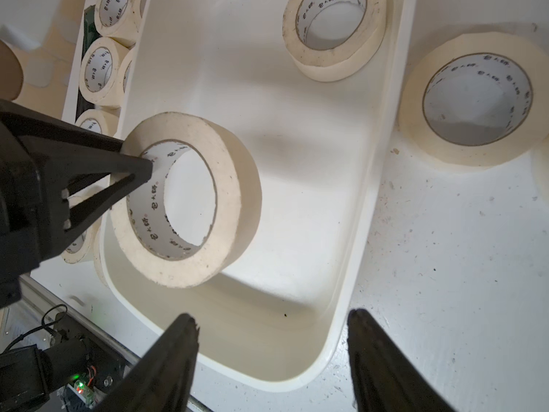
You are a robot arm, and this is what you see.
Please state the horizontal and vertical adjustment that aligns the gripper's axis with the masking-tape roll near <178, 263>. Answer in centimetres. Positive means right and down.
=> -7.0, 3.9
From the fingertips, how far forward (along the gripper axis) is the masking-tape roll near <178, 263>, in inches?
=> 3.0
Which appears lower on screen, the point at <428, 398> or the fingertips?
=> the point at <428, 398>
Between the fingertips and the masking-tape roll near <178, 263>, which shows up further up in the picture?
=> the masking-tape roll near <178, 263>
